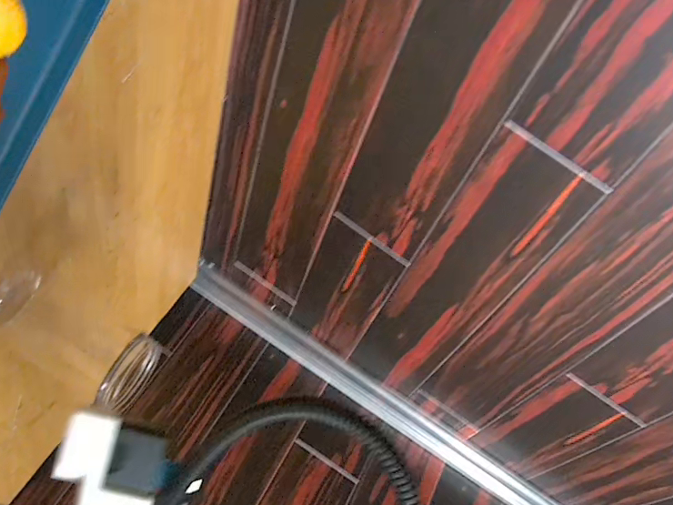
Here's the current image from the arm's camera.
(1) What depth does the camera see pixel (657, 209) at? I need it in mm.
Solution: 555 millimetres from the camera.
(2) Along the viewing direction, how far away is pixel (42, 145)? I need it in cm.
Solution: Roughly 42.1 centimetres from the viewpoint.
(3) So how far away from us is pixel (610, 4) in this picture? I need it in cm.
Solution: It's 47.7 centimetres away.
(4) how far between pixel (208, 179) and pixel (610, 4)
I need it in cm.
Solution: I get 46.9 centimetres.
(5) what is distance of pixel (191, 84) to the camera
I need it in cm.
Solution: Depth: 58.9 centimetres.
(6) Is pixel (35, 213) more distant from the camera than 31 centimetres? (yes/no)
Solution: Yes.
